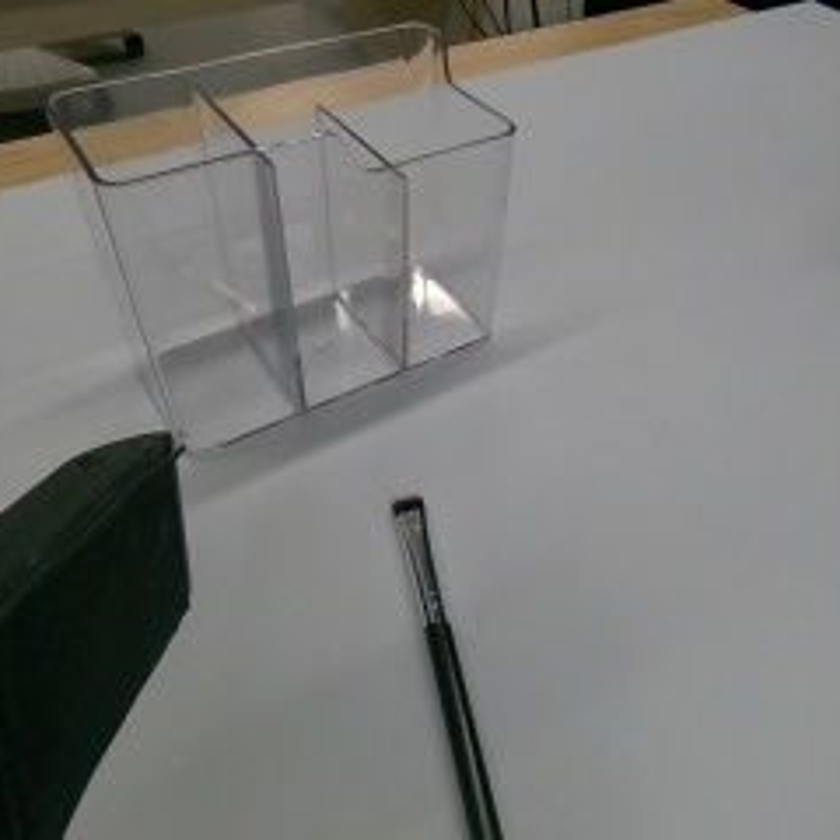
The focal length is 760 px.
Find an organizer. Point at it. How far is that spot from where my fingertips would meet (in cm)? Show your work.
Where the fingertips would meet: pixel (503, 470), depth ≈ 11.4 cm
Organizer: pixel (295, 166), depth ≈ 20.3 cm
Ahead = object depth - fingertip depth = 20.3 - 11.4 = 8.9 cm
Right of the fingertips ≈ -4.8 cm
Down from the fingertips ≈ -7.5 cm
Total distance = sqrt(ahead^2 + right^2 + down^2) = sqrt(8.9^2 + (-4.8)^2 + (-7.5)^2) = 12.6 cm
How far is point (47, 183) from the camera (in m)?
0.374
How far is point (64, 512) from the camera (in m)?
0.074
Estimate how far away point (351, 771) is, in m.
0.186
